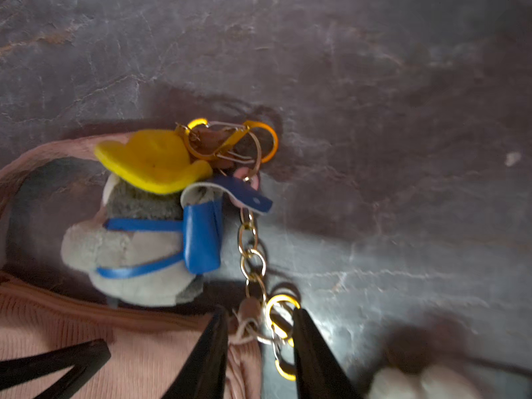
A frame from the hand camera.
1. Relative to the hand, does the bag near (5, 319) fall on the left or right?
left
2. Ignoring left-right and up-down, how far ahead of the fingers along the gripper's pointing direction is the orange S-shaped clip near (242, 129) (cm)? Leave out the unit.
7.8
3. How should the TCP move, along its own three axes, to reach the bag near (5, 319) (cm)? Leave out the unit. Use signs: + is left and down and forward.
[18.1, 5.8, 4.2]
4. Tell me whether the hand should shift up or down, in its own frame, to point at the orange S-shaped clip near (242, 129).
up
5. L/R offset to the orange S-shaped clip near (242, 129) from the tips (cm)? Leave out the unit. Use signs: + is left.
1.0
